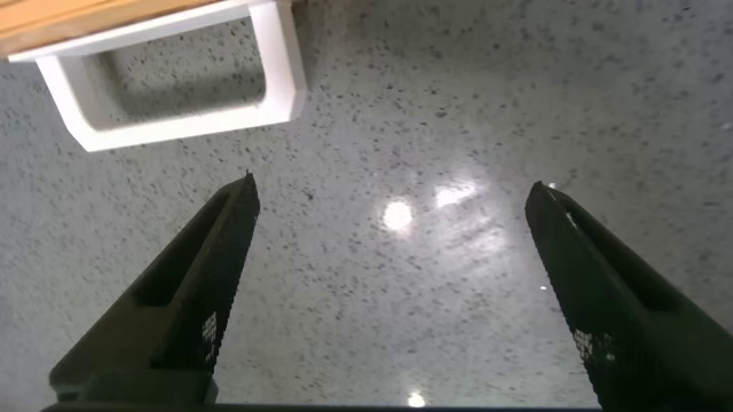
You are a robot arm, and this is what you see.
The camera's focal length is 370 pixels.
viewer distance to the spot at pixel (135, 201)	27.8 cm
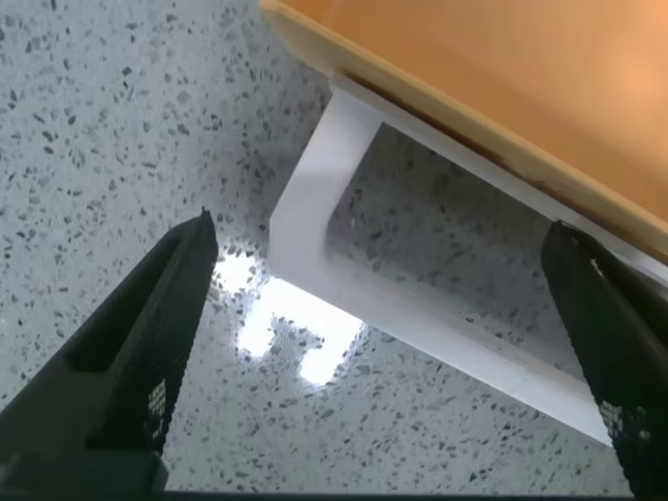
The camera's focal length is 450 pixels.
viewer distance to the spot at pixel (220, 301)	17.2 cm
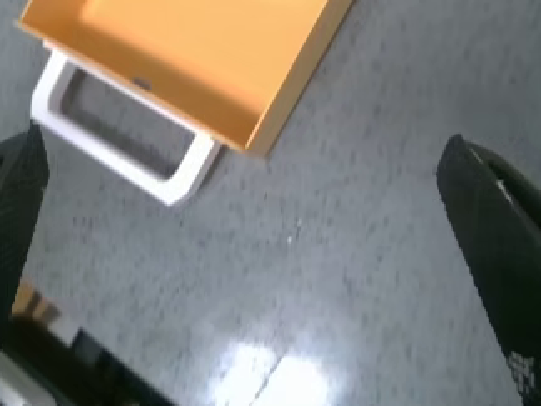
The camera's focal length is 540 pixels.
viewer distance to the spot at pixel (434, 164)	36.5 cm
